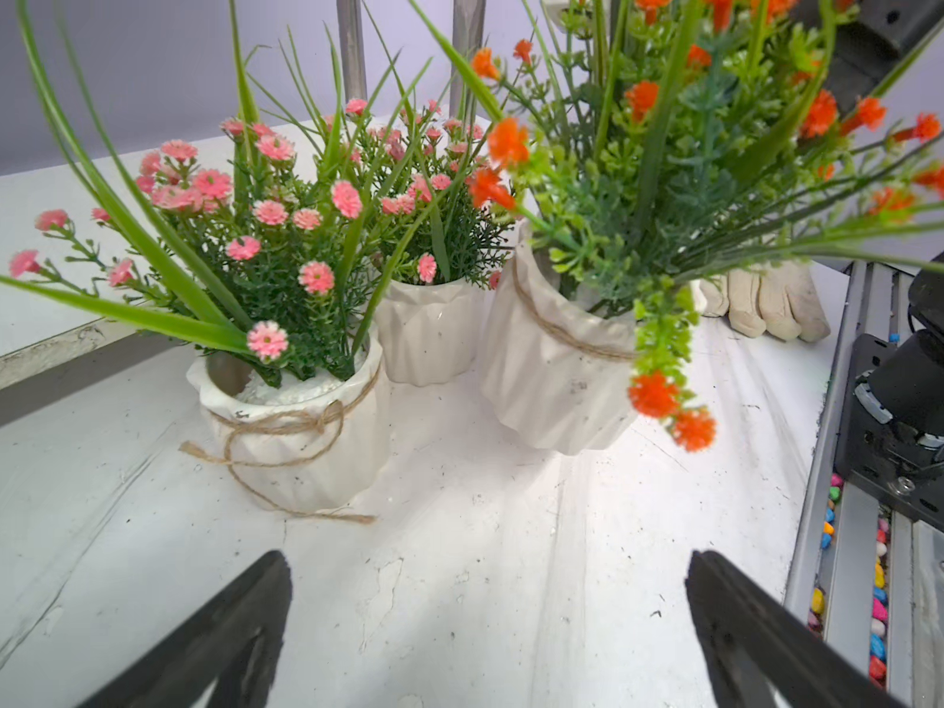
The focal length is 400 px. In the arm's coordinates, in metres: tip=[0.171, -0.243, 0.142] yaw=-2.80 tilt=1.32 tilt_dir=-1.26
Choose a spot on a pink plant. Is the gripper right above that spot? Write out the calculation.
Pink plant: at (267, 340)
Where the gripper would land: (461, 694)
Offset right in the image ≈ -0.073 m
Offset up in the image ≈ 0.056 m
Image right, in the arm's axes = (cos(yaw), sin(yaw)) = (cos(-2.80), sin(-2.80)) = (-0.942, -0.335)
Image up, in the arm's axes = (-sin(yaw), cos(yaw)) = (0.335, -0.942)
Move = offset right × image right + offset up × image up = -0.073 × (-0.942, -0.335) + 0.056 × (0.335, -0.942) = (0.088, -0.028) m
New position = tip + move = (0.171, -0.243) + (0.088, -0.028) = (0.259, -0.271) m
Length of the move = √(0.088² + (-0.028)²) = 0.092 m
Lined up (within 0.02 m)? 0.092 ≥ 0.02, so no
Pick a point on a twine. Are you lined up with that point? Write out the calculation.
Twine: at (311, 423)
Where the gripper would land: (461, 694)
Offset right in the image ≈ -0.078 m
Offset up in the image ≈ 0.074 m
Image right, in the arm's axes = (cos(yaw), sin(yaw)) = (cos(-2.80), sin(-2.80)) = (-0.942, -0.335)
Image up, in the arm's axes = (-sin(yaw), cos(yaw)) = (0.335, -0.942)
Move = offset right × image right + offset up × image up = -0.078 × (-0.942, -0.335) + 0.074 × (0.335, -0.942) = (0.098, -0.044) m
New position = tip + move = (0.171, -0.243) + (0.098, -0.044) = (0.269, -0.287) m
Length of the move = √(0.098² + (-0.044)²) = 0.107 m
Lined up (within 0.02 m)? 0.107 ≥ 0.02, so no
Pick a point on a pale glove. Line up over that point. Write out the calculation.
Pale glove: at (771, 301)
Where the gripper would land: (461, 694)
Offset right in the image ≈ 0.300 m
Offset up in the image ≈ 0.302 m
Image right, in the arm's axes = (cos(yaw), sin(yaw)) = (cos(-2.80), sin(-2.80)) = (-0.942, -0.335)
Image up, in the arm's axes = (-sin(yaw), cos(yaw)) = (0.335, -0.942)
Move = offset right × image right + offset up × image up = 0.300 × (-0.942, -0.335) + 0.302 × (0.335, -0.942) = (-0.181, -0.385) m
New position = tip + move = (0.171, -0.243) + (-0.181, -0.385) = (-0.010, -0.628) m
Length of the move = √((-0.181)² + (-0.385)²) = 0.425 m
Already lined up (within 0.02 m)? 0.425 ≥ 0.02, so no
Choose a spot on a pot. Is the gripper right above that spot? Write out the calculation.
Pot: at (429, 318)
Where the gripper would land: (461, 694)
Offset right in the image ≈ -0.036 m
Offset up in the image ≈ 0.165 m
Image right, in the arm's axes = (cos(yaw), sin(yaw)) = (cos(-2.80), sin(-2.80)) = (-0.942, -0.335)
Image up, in the arm's axes = (-sin(yaw), cos(yaw)) = (0.335, -0.942)
Move = offset right × image right + offset up × image up = -0.036 × (-0.942, -0.335) + 0.165 × (0.335, -0.942) = (0.089, -0.143) m
New position = tip + move = (0.171, -0.243) + (0.089, -0.143) = (0.260, -0.386) m
Length of the move = √(0.089² + (-0.143)²) = 0.168 m
Lined up (within 0.02 m)? 0.168 ≥ 0.02, so no
